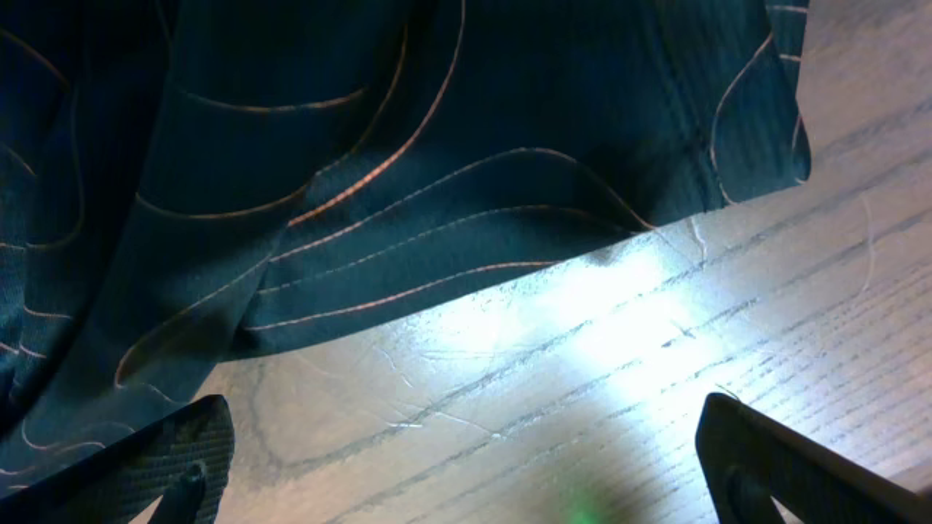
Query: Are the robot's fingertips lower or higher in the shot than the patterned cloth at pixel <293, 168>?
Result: Lower.
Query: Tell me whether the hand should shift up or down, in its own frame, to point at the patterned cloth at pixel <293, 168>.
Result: Up.
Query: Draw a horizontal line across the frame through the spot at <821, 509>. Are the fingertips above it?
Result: Yes.
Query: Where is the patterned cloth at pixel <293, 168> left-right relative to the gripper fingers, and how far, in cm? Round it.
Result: 3 cm left.
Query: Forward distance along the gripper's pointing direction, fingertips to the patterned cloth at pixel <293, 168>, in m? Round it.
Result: 0.01 m.
